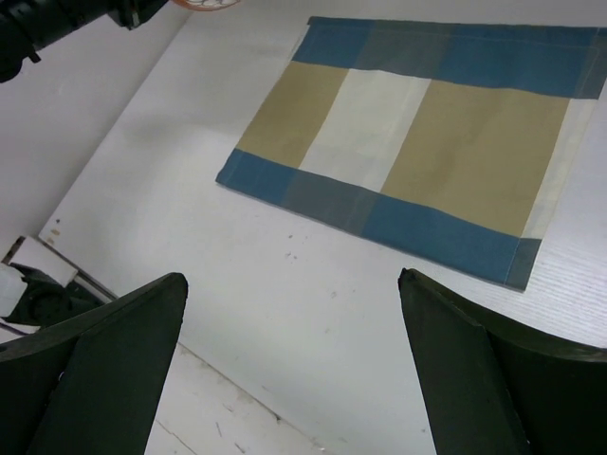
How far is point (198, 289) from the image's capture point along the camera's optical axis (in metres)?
0.558

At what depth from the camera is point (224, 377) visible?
1.606ft

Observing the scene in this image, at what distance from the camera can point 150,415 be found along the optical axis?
4.50 inches

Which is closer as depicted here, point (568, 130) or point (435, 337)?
point (435, 337)

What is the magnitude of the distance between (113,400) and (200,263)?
49.5cm

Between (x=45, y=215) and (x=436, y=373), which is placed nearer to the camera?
(x=436, y=373)

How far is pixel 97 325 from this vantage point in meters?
0.090

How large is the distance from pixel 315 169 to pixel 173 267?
274mm

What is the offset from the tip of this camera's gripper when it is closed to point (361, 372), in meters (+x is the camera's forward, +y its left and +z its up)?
(0.282, -0.070, -0.144)

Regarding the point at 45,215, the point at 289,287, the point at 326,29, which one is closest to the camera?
the point at 289,287

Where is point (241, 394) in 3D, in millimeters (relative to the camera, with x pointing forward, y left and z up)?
(472, 81, -208)

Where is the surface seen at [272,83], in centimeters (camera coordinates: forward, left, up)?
(66.3, 5.8, 26.0)

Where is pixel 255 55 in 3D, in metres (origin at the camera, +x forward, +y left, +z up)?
(0.712, 0.095, 0.334)

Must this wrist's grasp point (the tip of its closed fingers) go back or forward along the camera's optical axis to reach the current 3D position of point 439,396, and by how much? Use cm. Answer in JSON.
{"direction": "back", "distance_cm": 4.2}

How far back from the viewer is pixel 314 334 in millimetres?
468

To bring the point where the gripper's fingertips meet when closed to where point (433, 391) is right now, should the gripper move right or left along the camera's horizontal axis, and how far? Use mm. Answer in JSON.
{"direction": "right", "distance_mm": 44}

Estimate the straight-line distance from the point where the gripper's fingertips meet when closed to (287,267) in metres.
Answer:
0.369

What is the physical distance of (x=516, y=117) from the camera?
1.554 feet

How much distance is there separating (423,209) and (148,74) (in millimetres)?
705

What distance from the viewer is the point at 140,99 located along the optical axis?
2.621 ft

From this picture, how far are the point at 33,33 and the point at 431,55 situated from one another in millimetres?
511

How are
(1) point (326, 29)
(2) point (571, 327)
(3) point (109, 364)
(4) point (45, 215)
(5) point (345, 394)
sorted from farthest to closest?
1. (4) point (45, 215)
2. (1) point (326, 29)
3. (5) point (345, 394)
4. (2) point (571, 327)
5. (3) point (109, 364)

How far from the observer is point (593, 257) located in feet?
1.275

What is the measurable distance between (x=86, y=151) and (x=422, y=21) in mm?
705

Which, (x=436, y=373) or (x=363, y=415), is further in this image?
(x=363, y=415)

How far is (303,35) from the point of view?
0.683 metres

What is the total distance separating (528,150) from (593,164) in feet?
0.221
